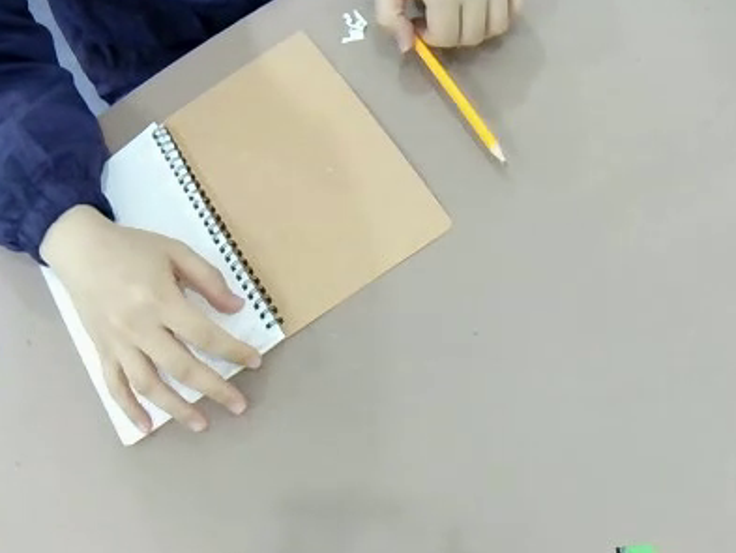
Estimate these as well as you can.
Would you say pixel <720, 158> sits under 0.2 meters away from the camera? No
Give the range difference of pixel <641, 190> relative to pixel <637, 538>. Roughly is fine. Pixel <641, 190> sits 0.06 meters further back.
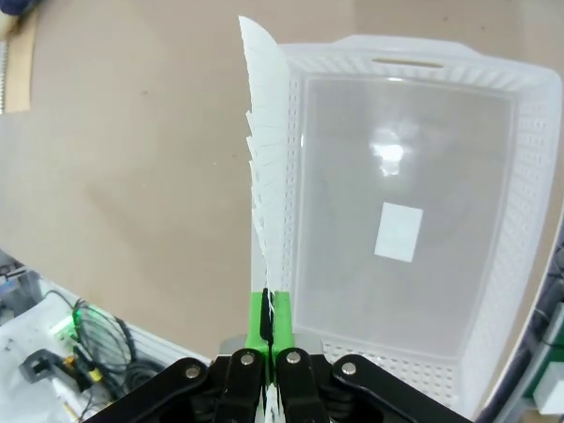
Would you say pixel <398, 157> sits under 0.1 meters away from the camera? No
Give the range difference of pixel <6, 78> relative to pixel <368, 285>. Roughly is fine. Pixel <6, 78> sits 0.18 meters further back.
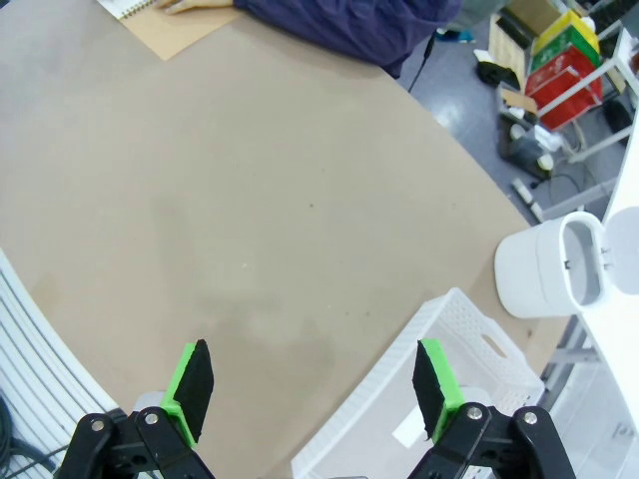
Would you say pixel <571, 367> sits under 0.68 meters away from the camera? No
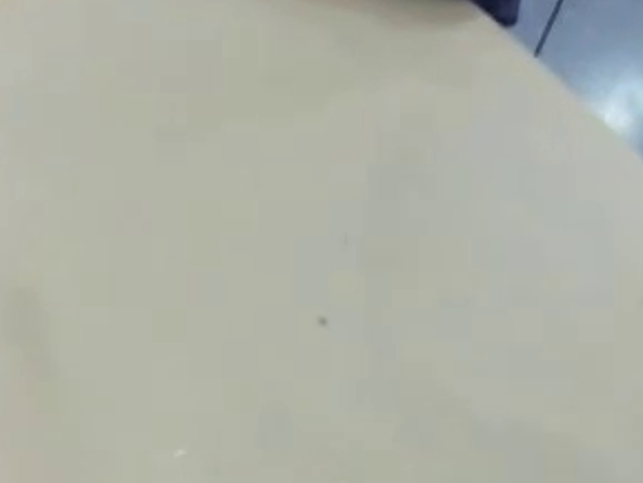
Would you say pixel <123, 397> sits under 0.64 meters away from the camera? Yes
